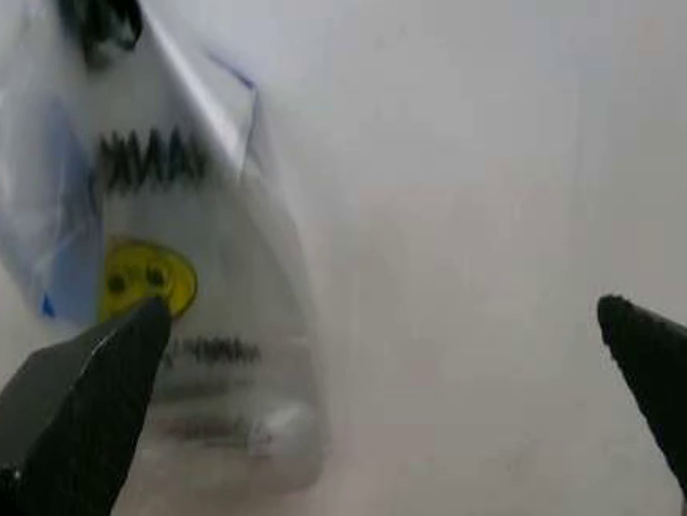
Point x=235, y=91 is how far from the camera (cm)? It's 40.0 cm away.
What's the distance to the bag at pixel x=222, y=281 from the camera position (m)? It's roughly 0.456 m from the lens.
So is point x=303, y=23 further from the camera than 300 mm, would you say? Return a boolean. true
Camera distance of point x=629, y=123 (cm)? I'd say 44.7 cm.
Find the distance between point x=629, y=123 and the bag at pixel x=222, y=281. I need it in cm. 36.5 cm or so.
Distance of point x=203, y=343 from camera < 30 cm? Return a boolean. false
